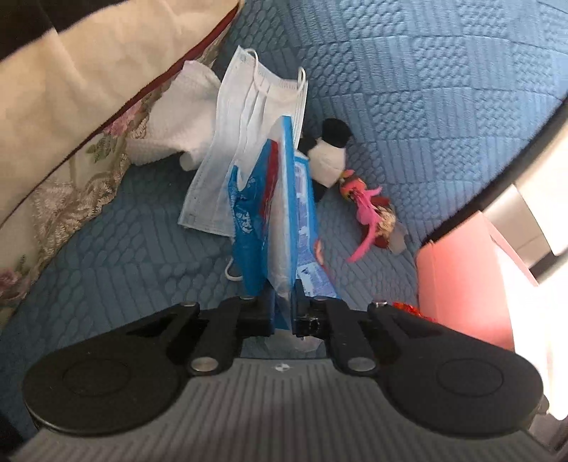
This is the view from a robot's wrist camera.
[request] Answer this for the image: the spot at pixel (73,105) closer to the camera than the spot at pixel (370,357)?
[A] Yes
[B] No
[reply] [B] No
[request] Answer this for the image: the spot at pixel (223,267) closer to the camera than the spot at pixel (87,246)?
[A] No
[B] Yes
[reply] [A] No
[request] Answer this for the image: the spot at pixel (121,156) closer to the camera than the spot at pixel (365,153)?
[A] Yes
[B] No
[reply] [A] Yes
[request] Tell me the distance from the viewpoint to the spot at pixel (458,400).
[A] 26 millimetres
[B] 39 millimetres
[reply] [B] 39 millimetres
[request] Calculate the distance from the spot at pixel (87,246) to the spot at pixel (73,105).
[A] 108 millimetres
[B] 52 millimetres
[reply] [A] 108 millimetres
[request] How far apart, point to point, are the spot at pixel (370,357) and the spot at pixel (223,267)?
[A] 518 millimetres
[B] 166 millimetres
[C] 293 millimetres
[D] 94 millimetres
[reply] [B] 166 millimetres
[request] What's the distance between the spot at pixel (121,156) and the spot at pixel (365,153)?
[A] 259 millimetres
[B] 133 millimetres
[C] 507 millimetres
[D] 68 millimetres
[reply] [A] 259 millimetres
